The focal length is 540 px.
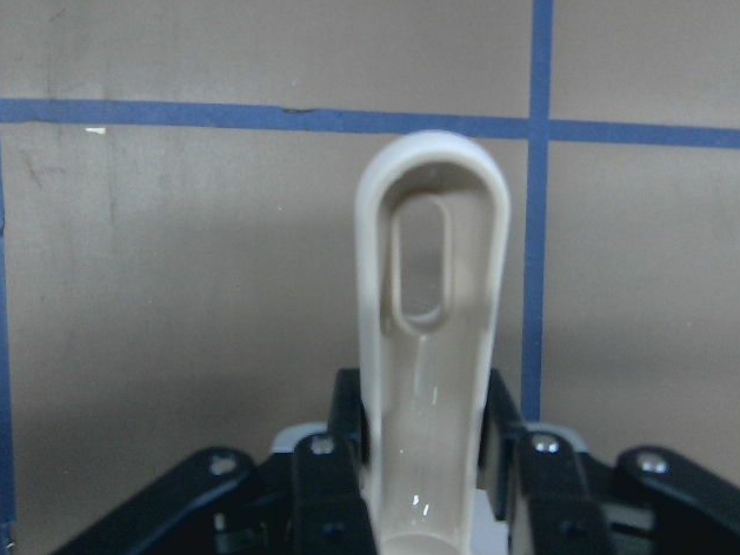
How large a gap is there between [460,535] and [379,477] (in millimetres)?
43

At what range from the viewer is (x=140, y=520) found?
8.9cm

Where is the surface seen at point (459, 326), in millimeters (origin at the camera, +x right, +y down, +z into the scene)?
(25, 14, 154)

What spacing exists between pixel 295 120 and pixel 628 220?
0.163m

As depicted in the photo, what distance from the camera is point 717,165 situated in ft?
0.859

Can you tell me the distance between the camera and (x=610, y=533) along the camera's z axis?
0.261 feet

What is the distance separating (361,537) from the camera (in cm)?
8.1

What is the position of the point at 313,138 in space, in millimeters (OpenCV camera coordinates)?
(-25, -62, 242)

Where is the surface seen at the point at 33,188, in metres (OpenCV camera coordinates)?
(-0.142, -0.038, 0.231)

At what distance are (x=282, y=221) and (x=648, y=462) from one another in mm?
176

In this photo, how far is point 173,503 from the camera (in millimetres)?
92

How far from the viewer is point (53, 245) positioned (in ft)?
0.762

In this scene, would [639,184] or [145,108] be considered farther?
[639,184]

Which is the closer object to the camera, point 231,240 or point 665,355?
point 231,240

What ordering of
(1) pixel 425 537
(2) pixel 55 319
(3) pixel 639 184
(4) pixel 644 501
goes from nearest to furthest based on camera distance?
(4) pixel 644 501 → (1) pixel 425 537 → (2) pixel 55 319 → (3) pixel 639 184

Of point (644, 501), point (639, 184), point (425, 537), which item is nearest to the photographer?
point (644, 501)

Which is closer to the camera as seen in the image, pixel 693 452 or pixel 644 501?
pixel 644 501

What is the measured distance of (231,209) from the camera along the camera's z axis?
0.239m

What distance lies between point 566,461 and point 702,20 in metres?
0.257

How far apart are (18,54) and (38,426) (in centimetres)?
15.8

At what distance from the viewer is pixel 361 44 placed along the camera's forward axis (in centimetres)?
24.2

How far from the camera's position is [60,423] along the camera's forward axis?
234 mm

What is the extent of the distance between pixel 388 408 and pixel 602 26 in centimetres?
21.0
